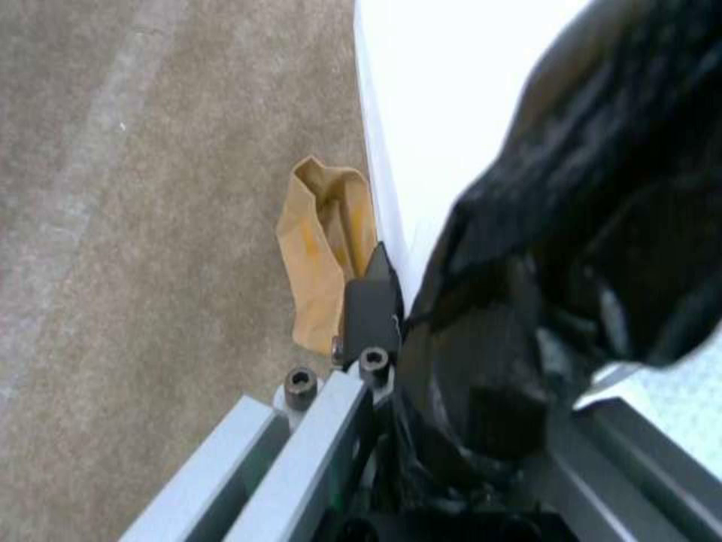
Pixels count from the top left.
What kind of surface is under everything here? It's a mottled brownish-grey floor that looks like carpet, with a paler streak on the left.
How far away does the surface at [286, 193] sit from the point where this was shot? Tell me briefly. The camera depth at the surface at [286, 193] is 18.6 inches.
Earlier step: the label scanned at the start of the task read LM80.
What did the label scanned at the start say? The label scanned at the start read LM80.
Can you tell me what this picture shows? A metal gripper, partly hidden by crinkled, shiny black material, is next to a crumpled brown paper bag and a bright white object on a brownish floor.
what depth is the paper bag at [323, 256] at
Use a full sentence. Seen from the camera, the paper bag at [323, 256] lies at a depth of 16.4 inches.
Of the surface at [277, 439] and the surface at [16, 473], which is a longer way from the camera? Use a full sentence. When the surface at [277, 439] and the surface at [16, 473] are compared by camera distance, the farther is the surface at [16, 473].
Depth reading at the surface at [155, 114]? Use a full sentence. The camera sees the surface at [155, 114] at a depth of 17.3 inches.
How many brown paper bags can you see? There is one brown paper bag.
